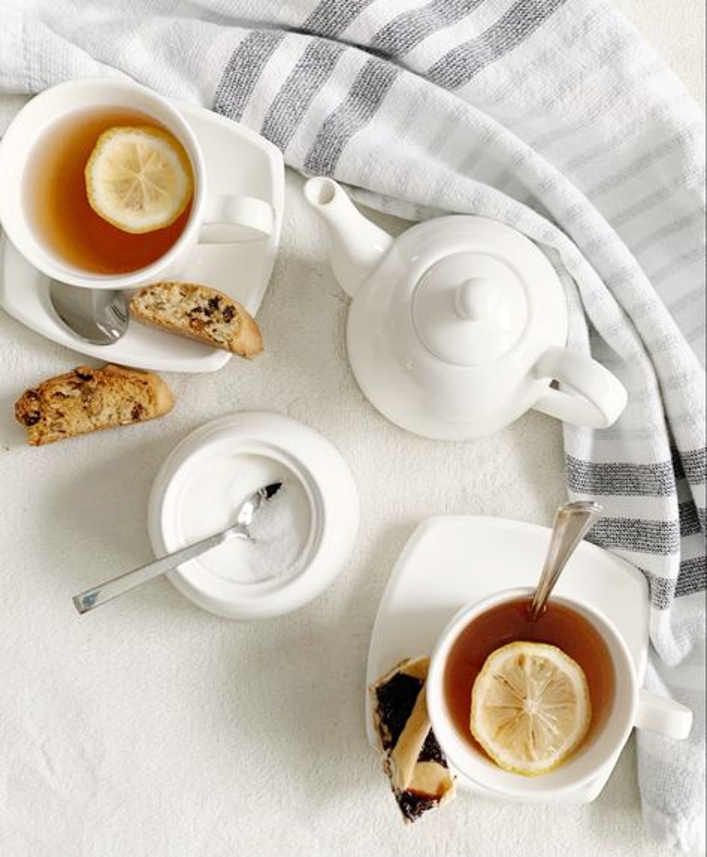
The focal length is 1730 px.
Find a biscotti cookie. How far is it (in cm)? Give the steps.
Location: (410, 741)
Endpoints: (396, 666), (423, 812)
Apparent span = √((423 - 396)² + (812 - 666)²) = 148 px
Real span ≈ 7.5 cm
Distance from the camera = focal length · real span / apparent span = 1730 · 7.5 / 148 = 87.7 cm
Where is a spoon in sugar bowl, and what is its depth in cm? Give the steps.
Location: (178, 555)
Endpoints: (76, 609), (281, 486)
Apparent span = √((281 - 76)² + (609 - 486)²) = 239 px
Real span ≈ 12.0 cm
Distance from the camera = focal length · real span / apparent span = 1730 · 12.0 / 239 = 86.9 cm
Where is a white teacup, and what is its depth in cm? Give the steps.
Location: (591, 748)
Endpoints: (429, 709), (689, 718)
Apparent span = √((689 - 429)² + (718 - 709)²) = 260 px
Real span ≈ 12.6 cm
Distance from the camera = focal length · real span / apparent span = 1730 · 12.6 / 260 = 83.8 cm
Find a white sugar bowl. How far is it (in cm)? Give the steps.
Location: (220, 497)
Endpoints: (163, 464), (344, 563)
Apparent span = √((344 - 163)² + (563 - 464)²) = 206 px
Real span ≈ 10.5 cm
Distance from the camera = focal length · real span / apparent span = 1730 · 10.5 / 206 = 88.2 cm
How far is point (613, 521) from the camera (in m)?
0.91
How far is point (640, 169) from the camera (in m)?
0.90
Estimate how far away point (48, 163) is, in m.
0.86
